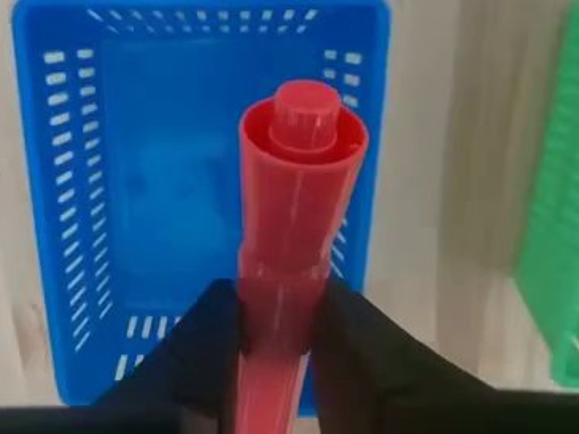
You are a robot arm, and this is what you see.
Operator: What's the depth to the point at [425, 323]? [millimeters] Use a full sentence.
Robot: Looking through the camera, the point at [425, 323] is about 266 mm away.
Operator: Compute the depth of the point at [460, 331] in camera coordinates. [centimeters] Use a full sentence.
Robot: The camera is separated from the point at [460, 331] by 26.9 cm.
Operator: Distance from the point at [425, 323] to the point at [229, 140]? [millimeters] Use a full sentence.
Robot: The real-world distance between the point at [229, 140] and the point at [425, 323] is approximately 133 mm.
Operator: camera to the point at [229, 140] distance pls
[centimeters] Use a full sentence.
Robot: In camera coordinates, the point at [229, 140] has a depth of 22.0 cm.
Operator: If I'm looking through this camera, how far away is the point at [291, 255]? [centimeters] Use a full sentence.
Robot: The camera sees the point at [291, 255] at a depth of 8.6 cm.
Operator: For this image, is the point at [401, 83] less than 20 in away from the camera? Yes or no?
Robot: Yes.
